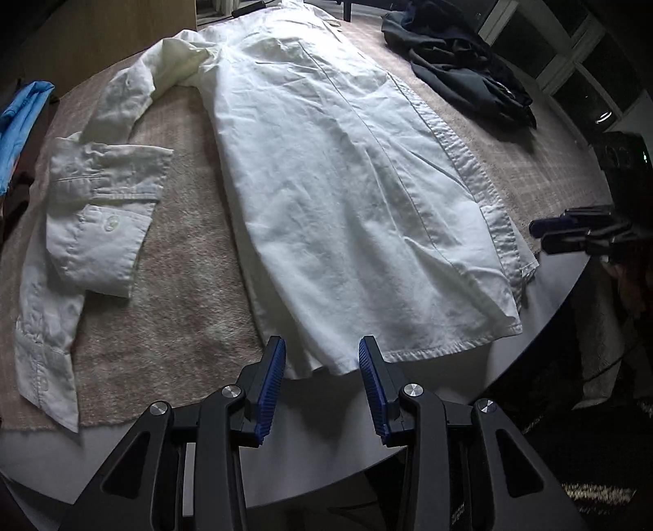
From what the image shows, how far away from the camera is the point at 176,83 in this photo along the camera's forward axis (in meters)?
0.176

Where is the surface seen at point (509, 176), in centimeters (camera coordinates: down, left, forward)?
(-12.3, -23.1, 23.1)

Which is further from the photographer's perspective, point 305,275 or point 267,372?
point 305,275

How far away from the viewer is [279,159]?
153mm

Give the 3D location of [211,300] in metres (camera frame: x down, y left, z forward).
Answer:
(0.014, 0.063, 0.132)

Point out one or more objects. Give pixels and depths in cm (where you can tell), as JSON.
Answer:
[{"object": "tabletop", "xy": [327, 407]}, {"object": "sleeve", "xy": [97, 213]}, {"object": "shirt", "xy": [346, 183], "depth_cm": 15.7}]

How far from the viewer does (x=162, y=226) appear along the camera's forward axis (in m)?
0.137

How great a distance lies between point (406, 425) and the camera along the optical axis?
64mm

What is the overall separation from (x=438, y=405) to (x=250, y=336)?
10.1 cm

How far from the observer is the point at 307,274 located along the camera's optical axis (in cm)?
13.3

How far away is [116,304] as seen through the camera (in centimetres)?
11.9

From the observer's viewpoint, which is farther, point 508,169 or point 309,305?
point 508,169

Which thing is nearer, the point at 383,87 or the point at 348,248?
the point at 348,248

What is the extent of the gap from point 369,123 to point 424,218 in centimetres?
9.9

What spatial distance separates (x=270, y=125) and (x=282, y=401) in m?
0.186

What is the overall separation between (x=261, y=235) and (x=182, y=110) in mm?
167

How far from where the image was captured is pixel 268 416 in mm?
75

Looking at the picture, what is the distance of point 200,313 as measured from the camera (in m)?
0.129
